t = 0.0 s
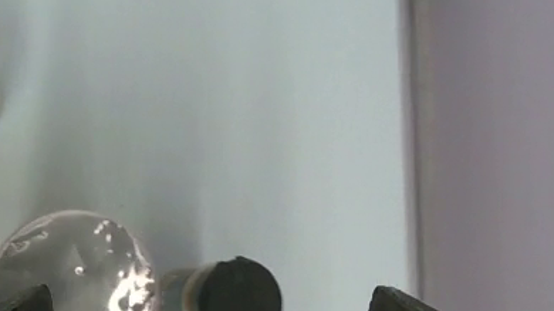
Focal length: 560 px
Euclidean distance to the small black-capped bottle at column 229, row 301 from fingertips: 101 mm.
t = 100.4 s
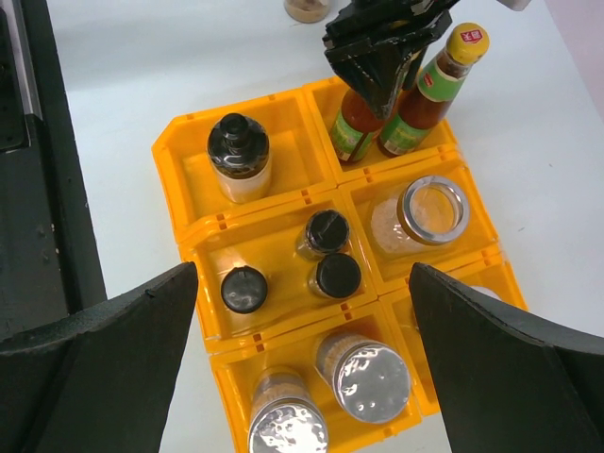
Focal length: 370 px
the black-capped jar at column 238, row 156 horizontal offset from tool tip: Left by 60 mm.
